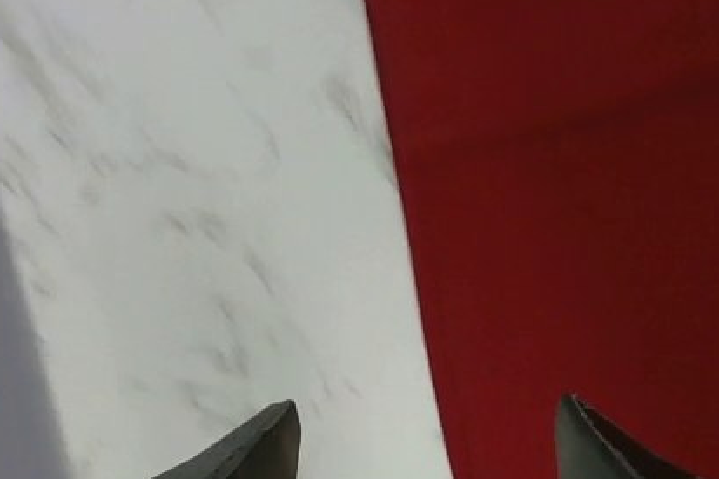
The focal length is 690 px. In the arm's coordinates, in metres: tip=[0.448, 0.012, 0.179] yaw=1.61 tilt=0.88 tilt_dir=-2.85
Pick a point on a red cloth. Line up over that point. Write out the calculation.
Red cloth: at (686, 147)
Going straight down, the gripper lands at: (535, 360)
Gap right in the image ≈ 0.062 m
Gap up in the image ≈ 0.087 m
Image right, in the arm's axes = (cos(yaw), sin(yaw)) = (cos(1.61), sin(1.61)) = (-0.039, 0.999)
Image up, in the arm's axes = (-sin(yaw), cos(yaw)) = (-0.999, -0.039)
Move = gap right × image right + gap up × image up = 0.062 × (-0.039, 0.999) + 0.087 × (-0.999, -0.039) = (-0.089, 0.059) m
New position = tip + move = (0.448, 0.012) + (-0.089, 0.059) = (0.359, 0.071) m
Distance to move = √((-0.089)² + 0.059²) = 0.107 m
Lined up before moving (within 0.02 m)? 0.107 ≥ 0.02, so no
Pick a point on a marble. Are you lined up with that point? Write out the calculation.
Marble: at (167, 67)
Going straight down, the gripper lands at: (535, 360)
Gap right in the image ≈ -0.180 m
Gap up in the image ≈ 0.144 m
Image right, in the arm's axes = (cos(yaw), sin(yaw)) = (cos(1.61), sin(1.61)) = (-0.039, 0.999)
Image up, in the arm's axes = (-sin(yaw), cos(yaw)) = (-0.999, -0.039)
Move = gap right × image right + gap up × image up = -0.180 × (-0.039, 0.999) + 0.144 × (-0.999, -0.039) = (-0.137, -0.185) m
New position = tip + move = (0.448, 0.012) + (-0.137, -0.185) = (0.311, -0.173) m
Distance to move = √((-0.137)² + (-0.185)²) = 0.230 m
Lined up (within 0.02 m)? 0.230 ≥ 0.02, so no
